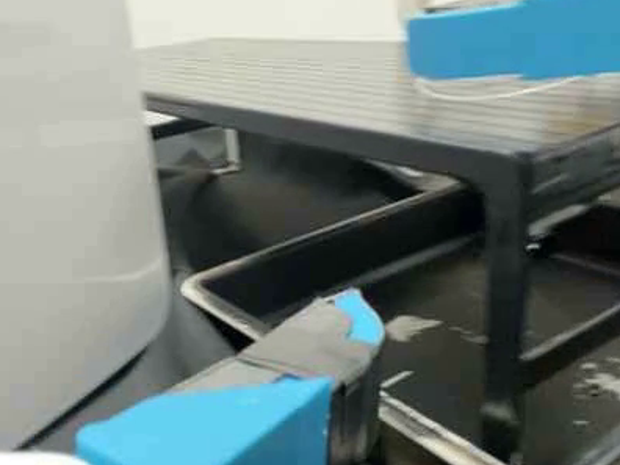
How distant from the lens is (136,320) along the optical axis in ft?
1.329

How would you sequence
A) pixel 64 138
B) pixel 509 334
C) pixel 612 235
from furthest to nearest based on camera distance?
1. pixel 612 235
2. pixel 64 138
3. pixel 509 334

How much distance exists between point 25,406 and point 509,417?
0.228 metres

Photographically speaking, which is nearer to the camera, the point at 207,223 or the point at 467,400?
the point at 467,400

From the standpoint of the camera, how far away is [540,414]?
385 mm

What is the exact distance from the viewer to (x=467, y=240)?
59.2cm

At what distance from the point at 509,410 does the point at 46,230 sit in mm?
225

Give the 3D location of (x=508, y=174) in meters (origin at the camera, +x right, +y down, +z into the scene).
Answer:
(0.068, -0.020, 0.248)

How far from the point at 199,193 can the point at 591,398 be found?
0.467 meters

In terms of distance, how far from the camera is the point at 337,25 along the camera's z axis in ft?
3.632

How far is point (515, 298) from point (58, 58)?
0.760 feet

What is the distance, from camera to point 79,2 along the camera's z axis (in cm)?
33.5

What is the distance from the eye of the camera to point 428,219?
1.835 ft

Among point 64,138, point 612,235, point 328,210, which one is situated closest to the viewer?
point 64,138

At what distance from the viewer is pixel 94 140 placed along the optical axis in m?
0.355

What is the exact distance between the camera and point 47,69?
1.061 ft

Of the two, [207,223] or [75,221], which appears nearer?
[75,221]

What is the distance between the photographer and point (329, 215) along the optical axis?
679 mm

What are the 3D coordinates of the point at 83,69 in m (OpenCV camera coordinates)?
(-0.113, -0.081, 0.343)

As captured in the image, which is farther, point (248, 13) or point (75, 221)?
point (248, 13)

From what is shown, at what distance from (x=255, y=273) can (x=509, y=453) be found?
0.697ft

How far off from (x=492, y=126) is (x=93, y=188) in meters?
0.200

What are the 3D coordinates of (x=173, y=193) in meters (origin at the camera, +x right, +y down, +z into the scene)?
(-0.140, -0.040, 0.703)
